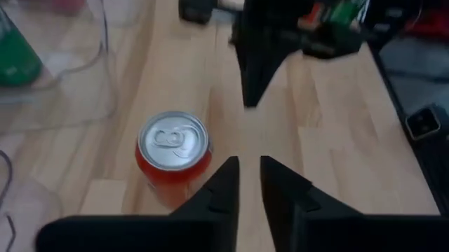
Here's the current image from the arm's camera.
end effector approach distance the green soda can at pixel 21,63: 21.1 cm.
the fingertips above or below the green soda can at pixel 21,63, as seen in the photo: Below.
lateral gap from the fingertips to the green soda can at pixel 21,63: Left by 28.1 cm.
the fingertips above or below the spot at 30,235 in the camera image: Above.
